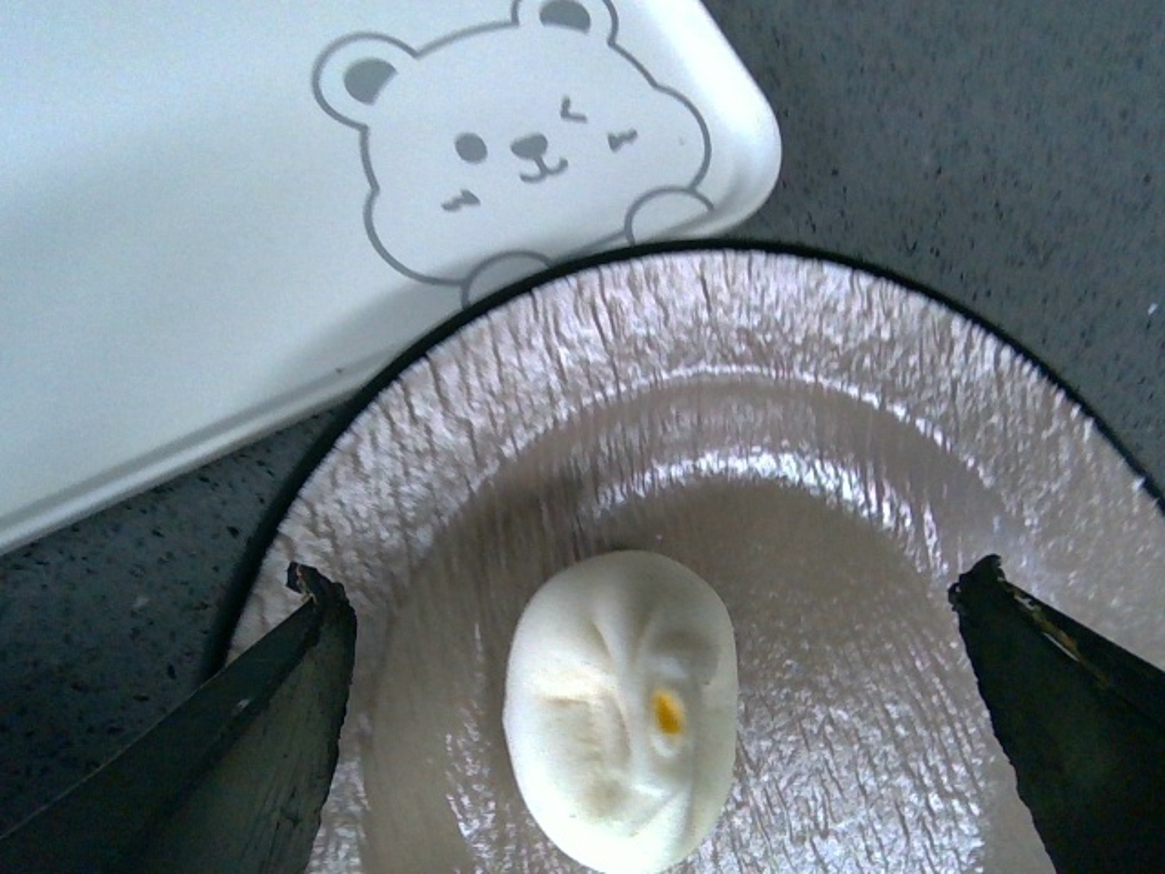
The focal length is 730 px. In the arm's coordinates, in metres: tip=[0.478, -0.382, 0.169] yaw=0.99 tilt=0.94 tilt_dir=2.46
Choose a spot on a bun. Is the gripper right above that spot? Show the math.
Bun: pixel (621, 705)
Spot straight below the gripper: (596, 642)
Error right in the picture ≈ 0.004 m
Error up in the picture ≈ -0.012 m
Picture right, in the arm's axes = (cos(yaw), sin(yaw)) = (cos(0.99), sin(0.99)) = (0.549, 0.836)
Picture up, in the arm's axes = (-sin(yaw), cos(yaw)) = (-0.836, 0.549)
Move = error right × picture right + error up × picture up = 0.004 × (0.549, 0.836) + (-0.012) × (-0.836, 0.549) = (0.012, -0.003) m
New position = tip + move = (0.478, -0.382) + (0.012, -0.003) = (0.490, -0.385) m
Length of the move = √(0.012² + (-0.003)²) = 0.012 m
Lined up (within 0.02 m)? 0.012 < 0.02, so yes
